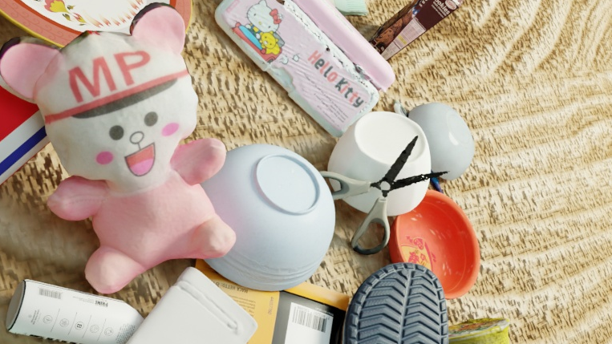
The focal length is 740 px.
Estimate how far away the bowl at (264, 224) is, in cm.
69.6
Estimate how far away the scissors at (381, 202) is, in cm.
76.5
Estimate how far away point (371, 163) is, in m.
0.774
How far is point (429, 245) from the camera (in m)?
0.828
